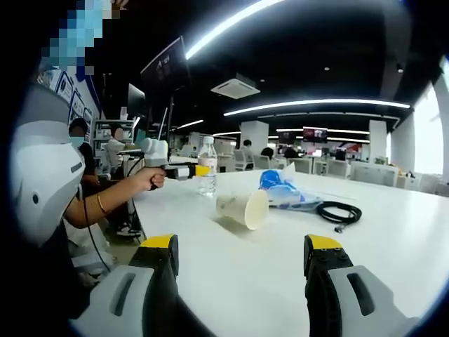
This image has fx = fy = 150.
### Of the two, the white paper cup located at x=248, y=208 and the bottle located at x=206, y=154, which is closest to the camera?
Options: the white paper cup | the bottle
the white paper cup

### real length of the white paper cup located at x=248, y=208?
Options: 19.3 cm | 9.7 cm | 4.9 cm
9.7 cm

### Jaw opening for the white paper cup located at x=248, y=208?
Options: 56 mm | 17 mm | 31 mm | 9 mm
56 mm

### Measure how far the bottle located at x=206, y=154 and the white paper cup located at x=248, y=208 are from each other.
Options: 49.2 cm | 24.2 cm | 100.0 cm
24.2 cm

